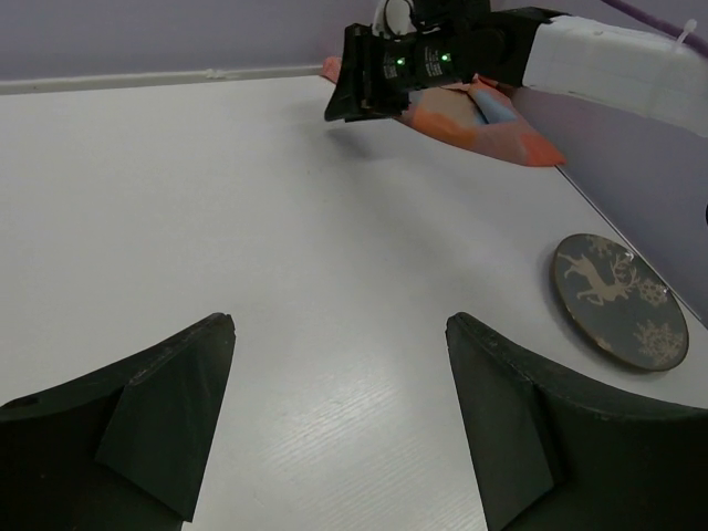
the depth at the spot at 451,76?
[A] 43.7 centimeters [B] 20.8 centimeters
[A]
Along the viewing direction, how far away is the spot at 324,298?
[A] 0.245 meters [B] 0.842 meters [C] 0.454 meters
[C]
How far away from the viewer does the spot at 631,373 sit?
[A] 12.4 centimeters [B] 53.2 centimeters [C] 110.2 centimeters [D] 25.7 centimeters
[B]
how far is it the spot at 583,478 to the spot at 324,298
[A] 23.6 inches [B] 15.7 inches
[B]
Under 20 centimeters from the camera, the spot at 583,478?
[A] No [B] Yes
[B]
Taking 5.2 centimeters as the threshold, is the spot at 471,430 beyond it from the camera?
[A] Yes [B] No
[A]
